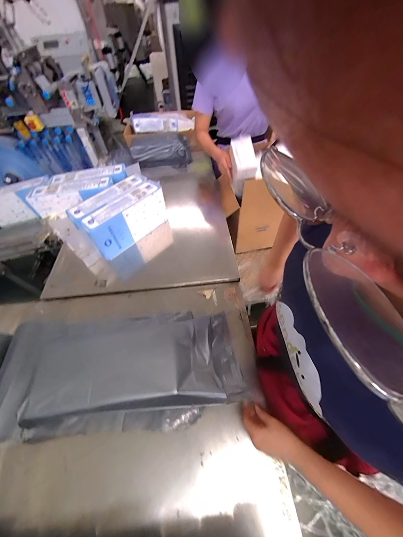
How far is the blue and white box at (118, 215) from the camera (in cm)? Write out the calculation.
Edge pixels: (92, 241), (164, 197)
True span ≈ 33.9 cm
Apparent span = √((164 − 92)² + (241 − 197)²) = 84 px
Focal length ≈ 200 px
Depth = focal length × true span ÷ apparent span = 200 × 33.9 ÷ 84 = 80.7 cm
